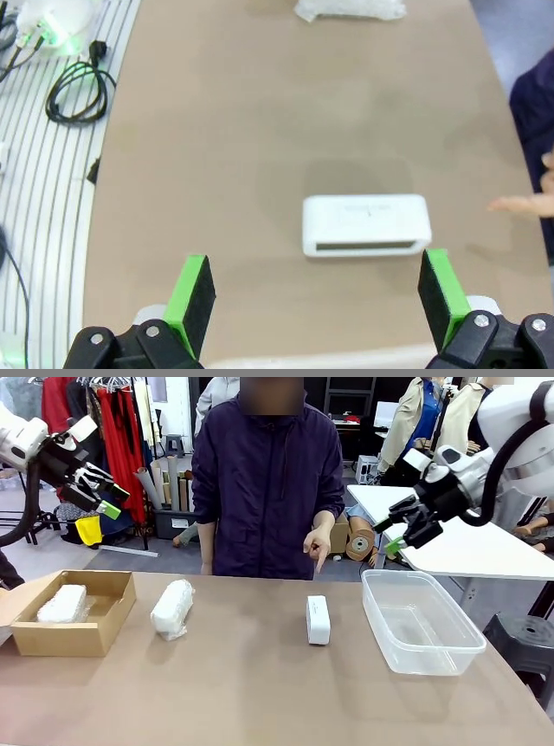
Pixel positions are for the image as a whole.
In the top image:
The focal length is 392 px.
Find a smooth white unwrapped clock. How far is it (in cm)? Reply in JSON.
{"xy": [366, 223], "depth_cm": 38.9}
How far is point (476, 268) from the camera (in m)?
0.436
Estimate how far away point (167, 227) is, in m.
0.455
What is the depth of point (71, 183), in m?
0.617
